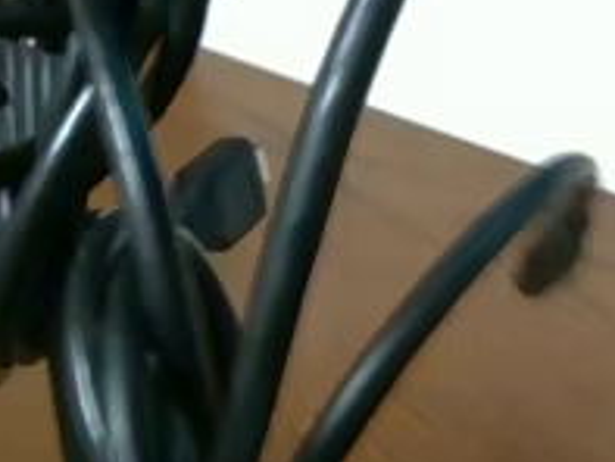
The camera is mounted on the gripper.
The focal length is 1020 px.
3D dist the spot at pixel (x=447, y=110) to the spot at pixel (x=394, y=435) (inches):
15.2
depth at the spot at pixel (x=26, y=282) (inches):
6.5
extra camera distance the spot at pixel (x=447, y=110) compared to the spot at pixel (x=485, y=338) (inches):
9.2
